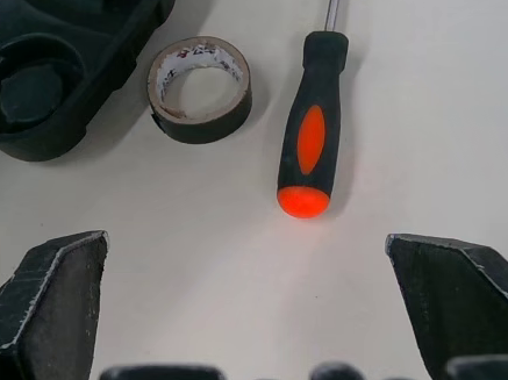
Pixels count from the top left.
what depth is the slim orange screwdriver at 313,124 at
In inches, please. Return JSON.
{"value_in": 7.9}
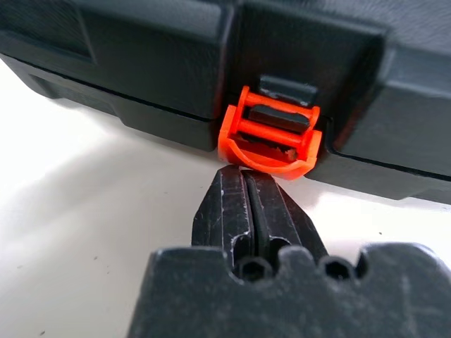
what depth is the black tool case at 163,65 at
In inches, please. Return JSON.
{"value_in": 2.8}
